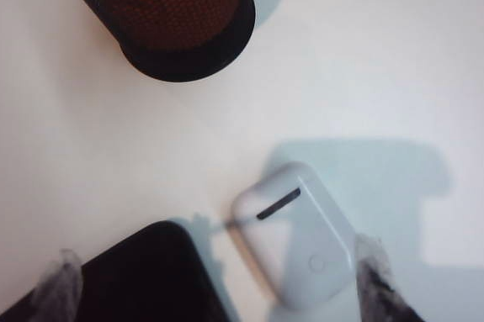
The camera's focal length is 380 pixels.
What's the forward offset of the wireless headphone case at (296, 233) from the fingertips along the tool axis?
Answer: 5.4cm
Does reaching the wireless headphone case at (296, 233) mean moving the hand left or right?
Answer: right
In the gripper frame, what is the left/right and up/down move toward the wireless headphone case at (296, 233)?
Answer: 2.7cm to the right, then 4.7cm down
